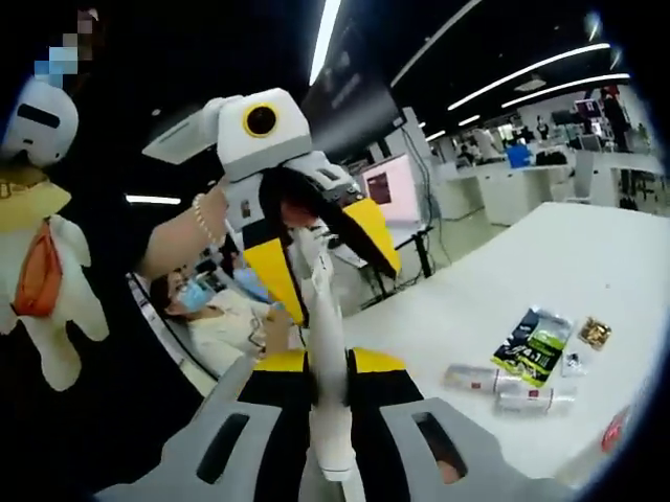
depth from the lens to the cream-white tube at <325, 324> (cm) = 9.0
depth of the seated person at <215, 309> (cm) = 77.6
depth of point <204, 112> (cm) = 13.8
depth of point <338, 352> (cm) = 9.0
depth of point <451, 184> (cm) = 313.9
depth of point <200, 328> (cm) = 66.3
